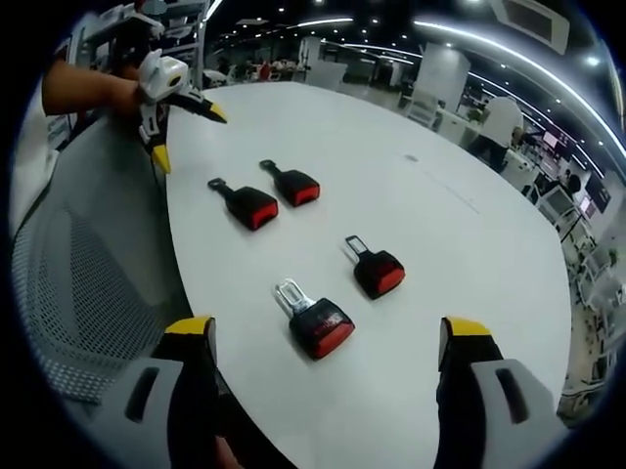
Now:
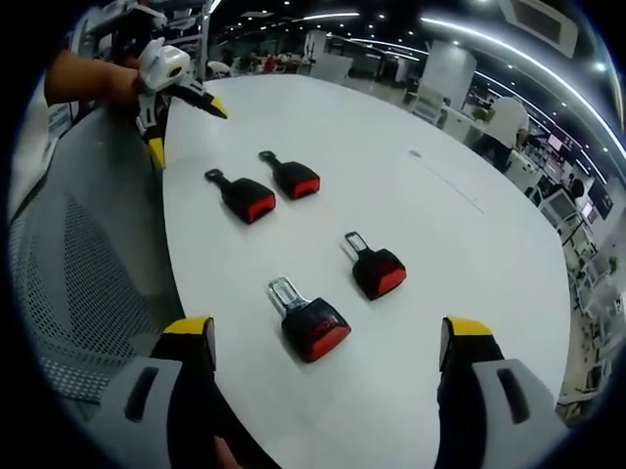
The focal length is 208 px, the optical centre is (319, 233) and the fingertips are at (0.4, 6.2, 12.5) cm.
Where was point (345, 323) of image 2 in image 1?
[350, 321]
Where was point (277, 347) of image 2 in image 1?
[285, 346]
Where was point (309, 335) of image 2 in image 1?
[315, 333]
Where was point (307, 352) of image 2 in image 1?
[314, 349]
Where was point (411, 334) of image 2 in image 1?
[411, 331]
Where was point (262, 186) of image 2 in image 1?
[264, 194]
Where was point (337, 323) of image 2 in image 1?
[342, 321]
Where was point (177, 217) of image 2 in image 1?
[183, 225]
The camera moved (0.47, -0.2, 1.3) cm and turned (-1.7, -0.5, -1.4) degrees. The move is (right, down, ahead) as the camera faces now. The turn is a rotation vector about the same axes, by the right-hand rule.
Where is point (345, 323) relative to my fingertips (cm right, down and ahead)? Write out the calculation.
In image 1: (350, 321)
Lens distortion: small
Corrected for the turn = (350, 321) rotated by (1.7, 0.5, 1.4) degrees = (349, 315)
Disparity in y = 315 - 323 = -8 px, too small to triangulate
Estimated depth ≈ 18.2 cm
Right of the camera ≈ 2.5 cm
Down from the camera ≈ 8.5 cm
From the fingertips = (right, down, depth) - fingertips = (2.5, 8.5, 18.2) - (0.4, 6.2, 12.5) = (2.1, 2.3, 5.7) cm
Between the fingers? no
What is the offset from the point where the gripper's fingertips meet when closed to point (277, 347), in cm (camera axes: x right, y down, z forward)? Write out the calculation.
In image 1: (285, 346)
Lens distortion: large, but it mostly cancels out here
Corrected for the turn = (285, 346) rotated by (1.7, 0.5, 1.4) degrees = (285, 337)
Disparity in y = 337 - 347 = -10 px
Pixels from centre = 337 - 233 = 104 px
Depth = (focal length * move down - pixels from centre * move ahead) / disparity = (208 * (-0.2) - 104 * 1.3) / (-10) = (-41.6 - 135.2) / (-10) = -176.8 / (-10) = 17.7 cm
Right of the camera ≈ -4.1 cm
Down from the camera ≈ 11.0 cm
From the fingertips = (right, down, depth) - fingertips = (-4.1, 11.0, 17.7) - (0.4, 6.2, 12.5) = (-4.5, 4.8, 5.2) cm
Between the fingers? no
